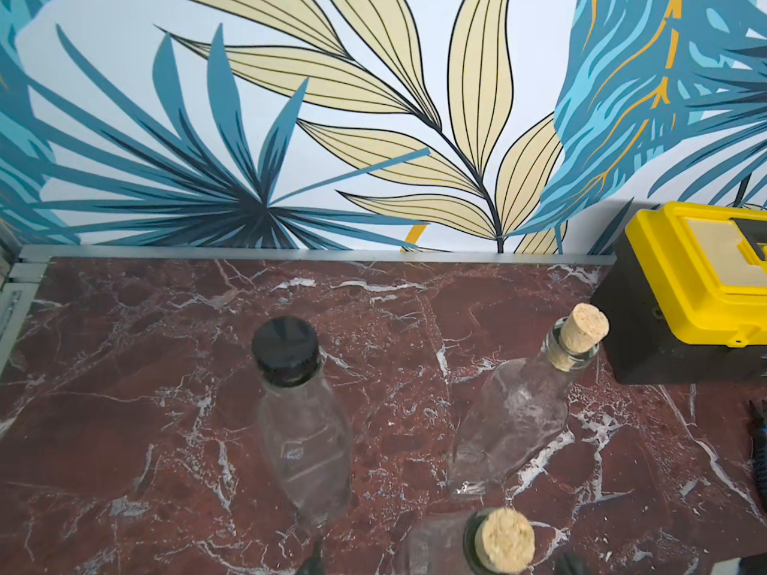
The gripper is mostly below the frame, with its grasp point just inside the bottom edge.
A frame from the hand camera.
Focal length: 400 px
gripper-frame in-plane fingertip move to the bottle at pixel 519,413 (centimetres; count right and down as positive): (5.6, 8.3)
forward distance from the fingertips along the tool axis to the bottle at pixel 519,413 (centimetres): 17.0
